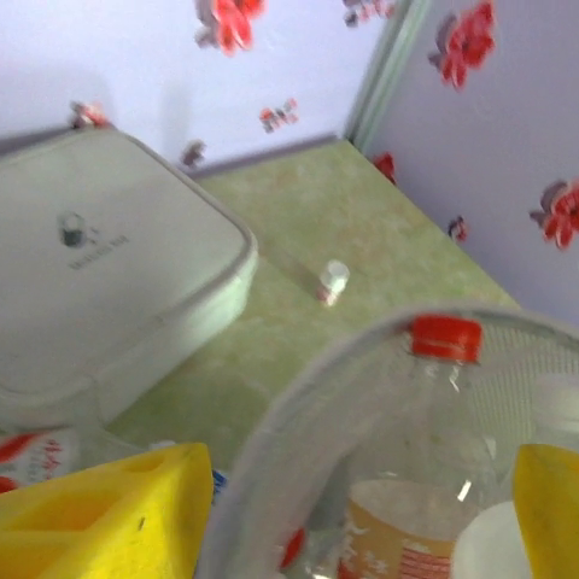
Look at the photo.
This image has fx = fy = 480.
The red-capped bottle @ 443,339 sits 10.9 centimetres from the gripper's fingertips.
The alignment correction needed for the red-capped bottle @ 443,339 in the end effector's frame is 3.4 centimetres to the right and 4.3 centimetres down.
